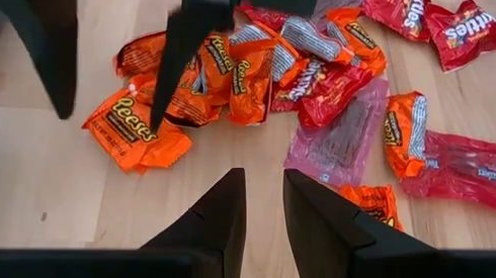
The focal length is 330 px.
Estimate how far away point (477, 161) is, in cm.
26.9
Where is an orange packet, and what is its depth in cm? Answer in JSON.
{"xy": [141, 149], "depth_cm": 24.0}
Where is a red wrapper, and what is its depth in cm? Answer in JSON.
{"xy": [465, 30], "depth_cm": 30.7}
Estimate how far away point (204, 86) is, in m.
0.261
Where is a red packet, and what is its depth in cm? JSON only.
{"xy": [476, 170], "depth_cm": 26.4}
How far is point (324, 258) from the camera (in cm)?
7.0
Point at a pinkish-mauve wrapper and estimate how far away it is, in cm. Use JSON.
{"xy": [308, 159], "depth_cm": 26.3}
